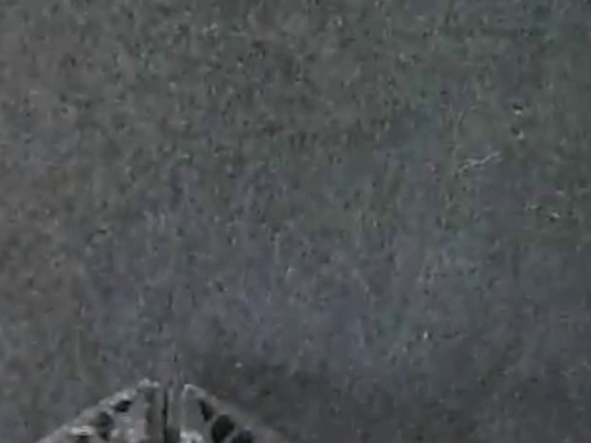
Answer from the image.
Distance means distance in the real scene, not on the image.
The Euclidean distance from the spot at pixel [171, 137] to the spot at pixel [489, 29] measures 6 cm.
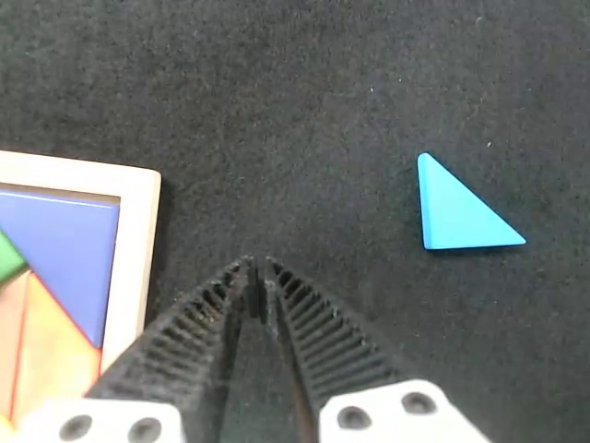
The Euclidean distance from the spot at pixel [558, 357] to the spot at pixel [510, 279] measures 3 cm.
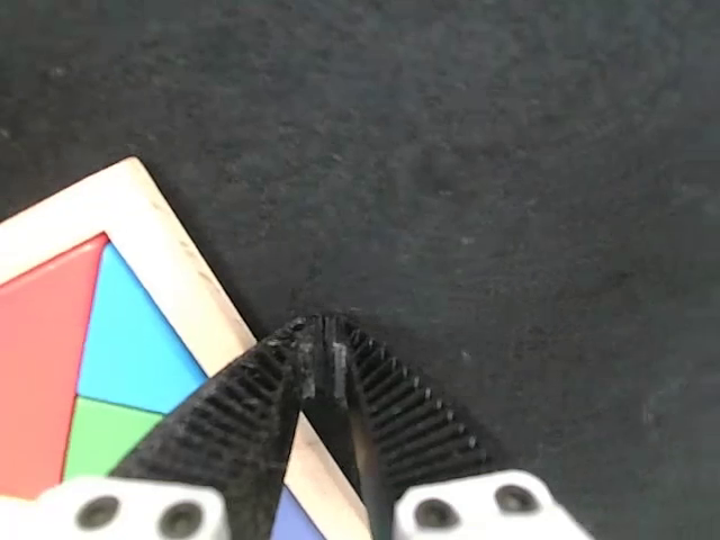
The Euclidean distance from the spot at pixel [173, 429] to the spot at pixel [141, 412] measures 3 cm.
